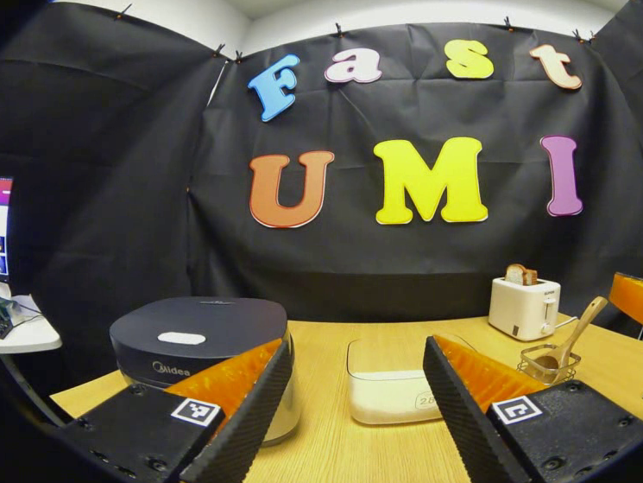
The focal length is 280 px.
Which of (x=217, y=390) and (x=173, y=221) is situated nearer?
(x=217, y=390)

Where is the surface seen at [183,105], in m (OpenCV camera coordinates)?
(-0.596, -0.609, 0.897)

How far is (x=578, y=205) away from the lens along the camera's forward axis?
516 mm

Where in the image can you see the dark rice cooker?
(200, 337)

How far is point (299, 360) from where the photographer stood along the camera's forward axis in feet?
1.766

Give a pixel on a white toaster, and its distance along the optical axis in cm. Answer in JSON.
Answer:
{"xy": [524, 308], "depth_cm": 47.2}

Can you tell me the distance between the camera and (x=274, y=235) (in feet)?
2.849

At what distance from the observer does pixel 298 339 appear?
0.673 meters

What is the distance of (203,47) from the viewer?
0.891m

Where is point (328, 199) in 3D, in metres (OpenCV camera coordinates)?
(0.020, -0.146, 0.825)

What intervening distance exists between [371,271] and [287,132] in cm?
61.3

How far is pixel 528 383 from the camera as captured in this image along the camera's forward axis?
0.072 m

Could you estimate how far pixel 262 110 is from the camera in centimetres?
94.3

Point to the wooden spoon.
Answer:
(576, 333)

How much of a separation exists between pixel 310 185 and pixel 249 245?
29.6 cm

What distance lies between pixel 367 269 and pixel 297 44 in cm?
109.6

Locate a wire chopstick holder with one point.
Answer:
(545, 363)

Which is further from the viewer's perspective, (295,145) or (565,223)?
(295,145)

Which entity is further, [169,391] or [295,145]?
[295,145]

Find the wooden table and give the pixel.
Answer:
[330,466]

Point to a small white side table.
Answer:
(19,333)

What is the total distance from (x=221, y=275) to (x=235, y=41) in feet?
4.430

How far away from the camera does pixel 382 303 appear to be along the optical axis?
774 millimetres
